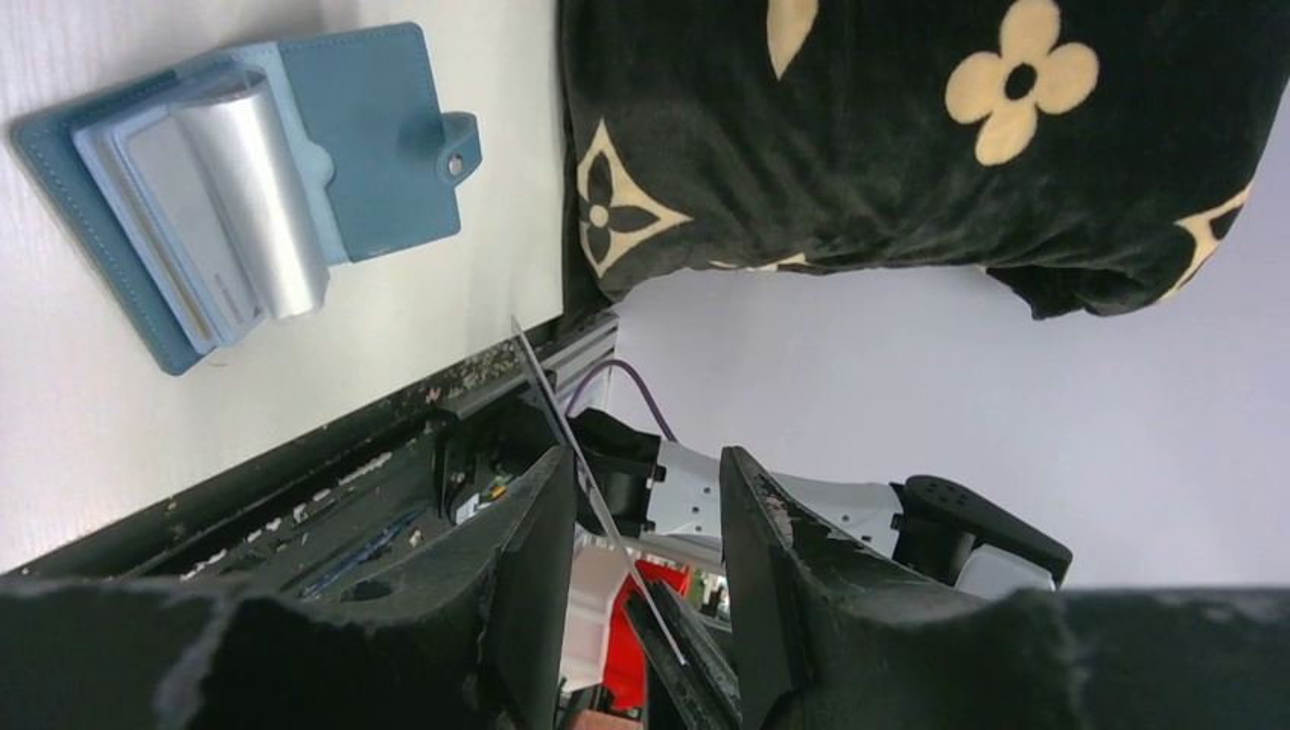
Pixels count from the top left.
How far from the camera would you say the wallet is? Report lengths in centimetres.
=> 25.1 cm
The wallet — real length? Report lengths in centimetres.
=> 14.6 cm
